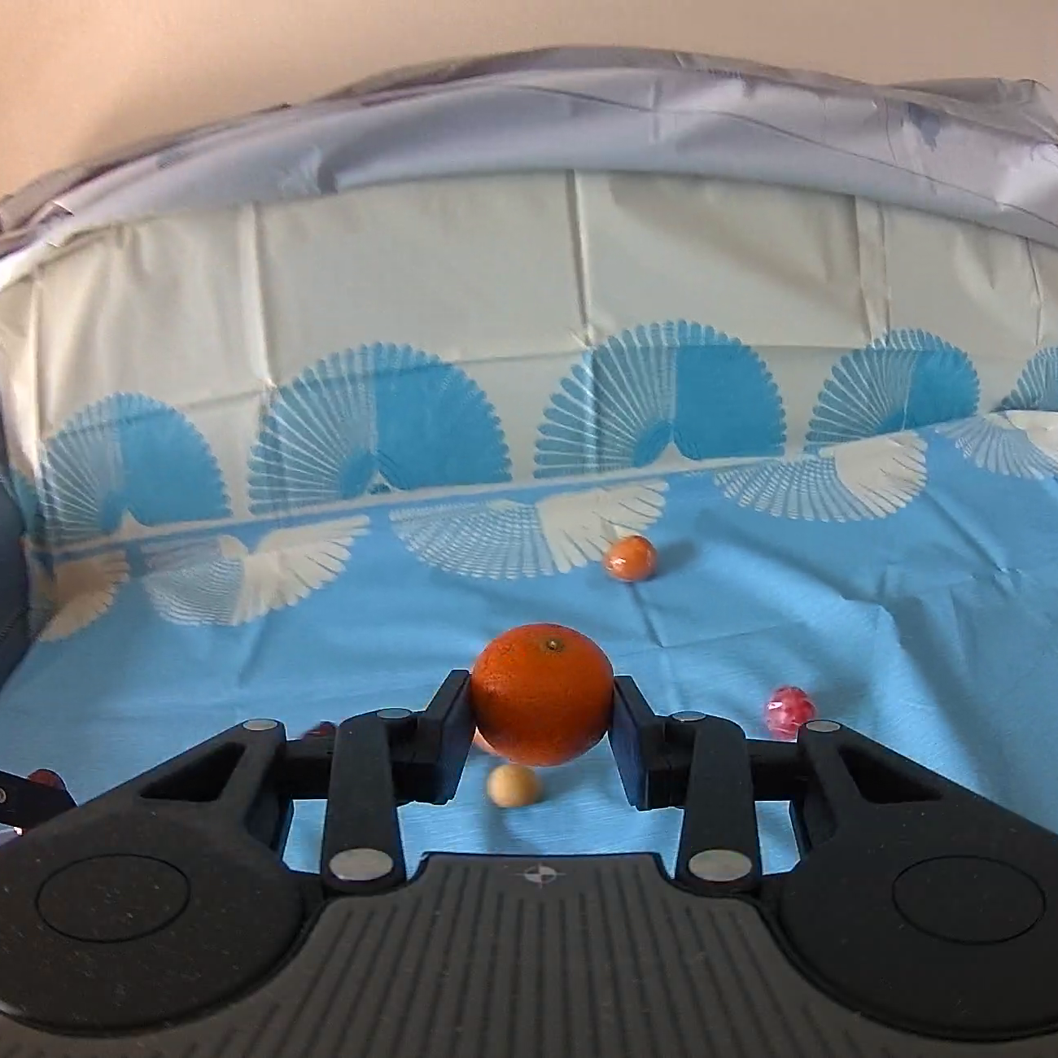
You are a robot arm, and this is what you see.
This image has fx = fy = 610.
farther from viewpoint the mandarin at (540, 684) vs the yellow ball: yellow ball
width of the mandarin at (540, 684) (cm): 3.0
